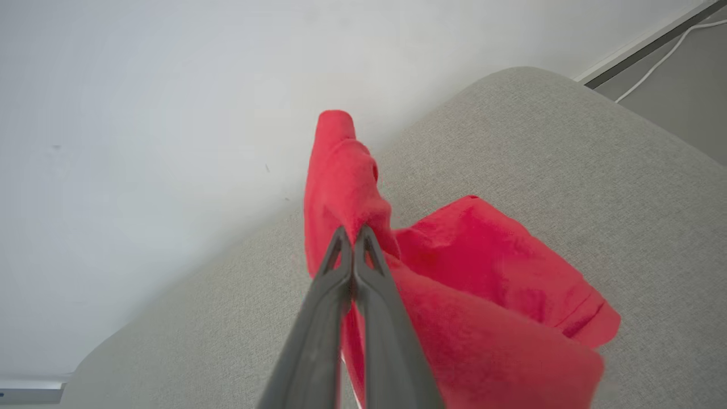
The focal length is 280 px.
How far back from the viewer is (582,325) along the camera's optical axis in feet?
0.60

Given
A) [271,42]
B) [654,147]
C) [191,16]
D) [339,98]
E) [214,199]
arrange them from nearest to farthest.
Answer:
[654,147] < [191,16] < [271,42] < [339,98] < [214,199]

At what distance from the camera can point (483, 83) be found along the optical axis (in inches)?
14.91

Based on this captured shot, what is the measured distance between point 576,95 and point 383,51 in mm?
265

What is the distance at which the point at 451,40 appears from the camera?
44.5cm

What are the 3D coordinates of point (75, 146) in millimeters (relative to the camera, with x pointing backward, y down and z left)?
(-387, -81, 418)

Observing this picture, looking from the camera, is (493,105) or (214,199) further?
(214,199)

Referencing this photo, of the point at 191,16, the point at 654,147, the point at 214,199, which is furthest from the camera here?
the point at 214,199

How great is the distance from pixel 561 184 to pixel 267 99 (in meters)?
0.40

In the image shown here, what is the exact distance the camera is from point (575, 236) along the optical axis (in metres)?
0.23

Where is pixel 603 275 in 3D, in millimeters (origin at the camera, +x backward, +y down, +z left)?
(-211, 57, -187)

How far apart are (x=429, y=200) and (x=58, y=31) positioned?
45.8 centimetres

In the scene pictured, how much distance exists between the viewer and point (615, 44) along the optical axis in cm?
54.7

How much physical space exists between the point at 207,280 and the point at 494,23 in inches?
24.34

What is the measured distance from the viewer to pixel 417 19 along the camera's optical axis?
40.5 centimetres

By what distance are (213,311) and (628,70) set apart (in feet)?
2.97

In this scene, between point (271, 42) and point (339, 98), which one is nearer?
point (271, 42)

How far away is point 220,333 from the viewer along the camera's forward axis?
36.1cm

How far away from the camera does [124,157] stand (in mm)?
423

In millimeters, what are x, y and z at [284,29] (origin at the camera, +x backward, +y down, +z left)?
(-365, -229, 103)

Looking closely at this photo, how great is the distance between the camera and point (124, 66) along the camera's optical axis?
33.8cm

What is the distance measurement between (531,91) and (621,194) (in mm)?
164

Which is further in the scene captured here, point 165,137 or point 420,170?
point 165,137
